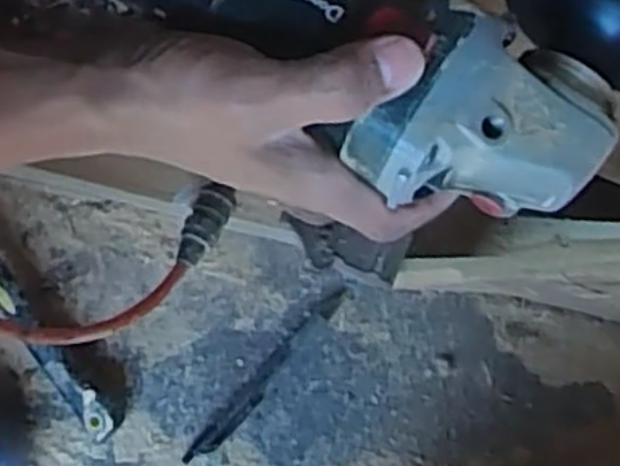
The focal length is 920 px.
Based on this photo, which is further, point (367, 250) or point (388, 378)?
point (388, 378)

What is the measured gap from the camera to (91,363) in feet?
1.928

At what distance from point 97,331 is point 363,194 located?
0.197 metres

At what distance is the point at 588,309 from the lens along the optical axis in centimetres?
58.9

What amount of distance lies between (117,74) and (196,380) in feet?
1.031

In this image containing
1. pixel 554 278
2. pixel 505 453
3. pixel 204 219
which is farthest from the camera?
pixel 505 453

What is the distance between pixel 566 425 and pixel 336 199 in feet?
1.042

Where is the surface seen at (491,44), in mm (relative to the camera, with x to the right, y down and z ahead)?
(65, -67, 323)

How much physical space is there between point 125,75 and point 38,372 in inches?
13.02

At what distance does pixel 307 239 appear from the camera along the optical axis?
540 mm

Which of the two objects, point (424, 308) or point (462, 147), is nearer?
point (462, 147)

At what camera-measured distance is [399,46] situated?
31.2 centimetres

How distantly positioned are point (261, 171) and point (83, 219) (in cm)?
31.3

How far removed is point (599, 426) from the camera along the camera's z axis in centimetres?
60.0

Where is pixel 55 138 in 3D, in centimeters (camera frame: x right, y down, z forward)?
(-9.5, -3.5, 34.0)

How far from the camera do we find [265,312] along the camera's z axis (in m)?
0.614

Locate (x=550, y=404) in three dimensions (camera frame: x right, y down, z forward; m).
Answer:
(0.156, 0.111, 0.599)

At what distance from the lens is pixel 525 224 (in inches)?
22.50

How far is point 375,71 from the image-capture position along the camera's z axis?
1.014 feet

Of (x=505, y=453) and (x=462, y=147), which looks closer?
(x=462, y=147)

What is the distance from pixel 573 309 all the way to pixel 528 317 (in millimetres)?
30

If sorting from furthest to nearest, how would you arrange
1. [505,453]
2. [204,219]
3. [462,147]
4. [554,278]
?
[505,453]
[204,219]
[554,278]
[462,147]

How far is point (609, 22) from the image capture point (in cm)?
33.8
